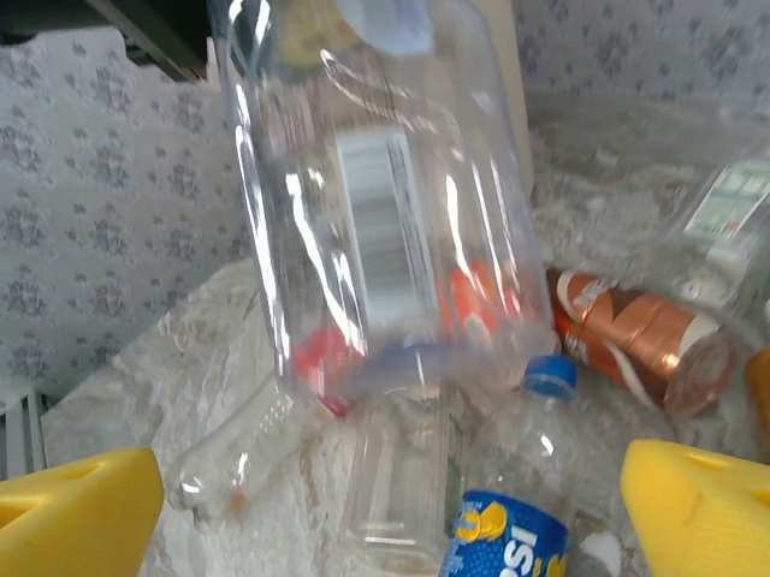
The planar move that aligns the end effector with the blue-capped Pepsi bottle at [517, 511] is 2.4 inches right and 4.6 inches down.
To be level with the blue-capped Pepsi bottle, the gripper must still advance 3.4 inches.
